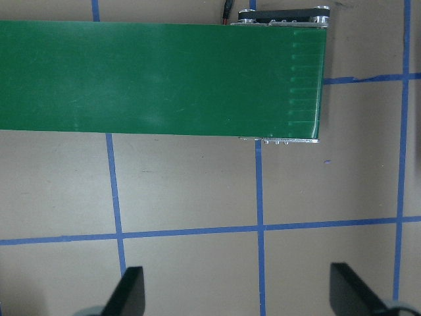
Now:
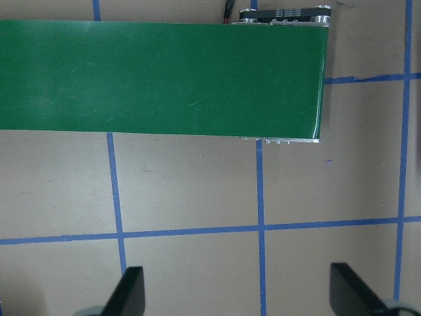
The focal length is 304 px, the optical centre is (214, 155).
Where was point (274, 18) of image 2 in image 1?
[273, 19]
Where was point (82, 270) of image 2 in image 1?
[82, 270]
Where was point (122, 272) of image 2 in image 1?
[122, 273]
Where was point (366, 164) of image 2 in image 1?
[365, 165]
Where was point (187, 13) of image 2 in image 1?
[186, 14]
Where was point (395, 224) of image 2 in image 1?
[394, 224]
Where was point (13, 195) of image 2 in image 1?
[12, 195]
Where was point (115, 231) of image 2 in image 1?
[114, 231]
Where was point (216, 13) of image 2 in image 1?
[215, 13]
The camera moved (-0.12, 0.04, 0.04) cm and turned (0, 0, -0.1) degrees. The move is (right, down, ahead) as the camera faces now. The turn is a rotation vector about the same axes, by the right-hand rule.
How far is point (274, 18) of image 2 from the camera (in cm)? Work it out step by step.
Match in image 1: (273, 19)
Lens distortion: small
With the camera's turn undone = (273, 19) rotated by (0, 0, 0.1) degrees = (273, 19)
Disparity in x = 273 - 274 = -1 px, too small to triangulate
Depth by eye: about 42.0 cm
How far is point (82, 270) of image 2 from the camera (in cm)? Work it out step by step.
Match in image 1: (82, 270)
Lens distortion: small
With the camera's turn undone = (82, 270) rotated by (0, 0, 0.1) degrees = (82, 270)
Disparity in x = 82 - 82 = 0 px, too small to triangulate
Depth by eye: about 54.4 cm
